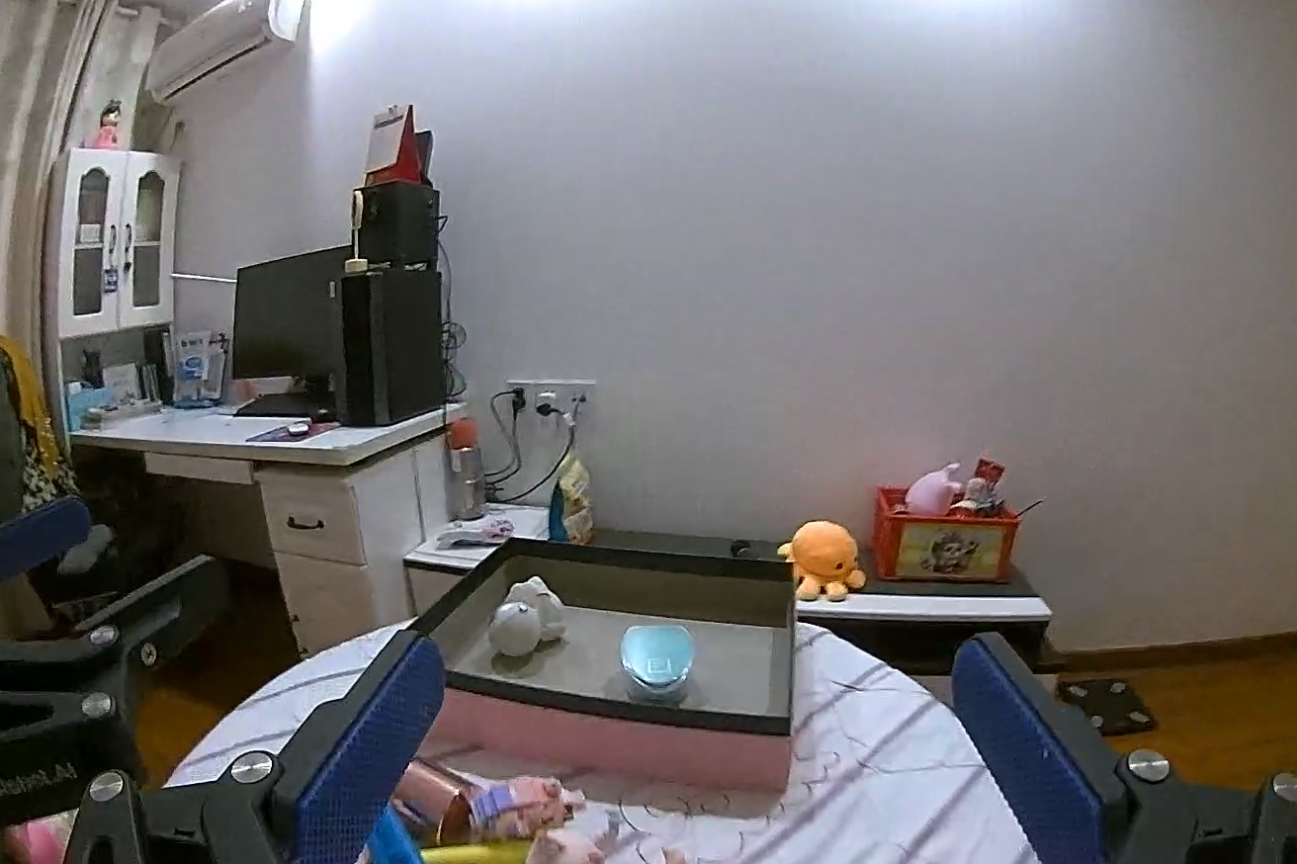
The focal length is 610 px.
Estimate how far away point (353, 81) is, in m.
1.392
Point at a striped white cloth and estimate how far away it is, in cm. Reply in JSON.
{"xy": [884, 855], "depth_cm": 27.2}
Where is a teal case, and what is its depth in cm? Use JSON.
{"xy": [658, 657], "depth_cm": 42.3}
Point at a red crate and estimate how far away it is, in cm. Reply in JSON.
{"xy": [943, 544], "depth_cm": 127.9}
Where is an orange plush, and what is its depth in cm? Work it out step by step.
Pixel: (820, 554)
Edge pixels: (807, 522), (839, 601)
Apparent size = √((839 − 807)² + (601 − 522)²) = 85 px
True size ≈ 18.0 cm
Depth = focal length × true size ÷ apparent size = 610 × 18.0 ÷ 85 = 129.2 cm
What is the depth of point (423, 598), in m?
1.301
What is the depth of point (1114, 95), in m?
1.130
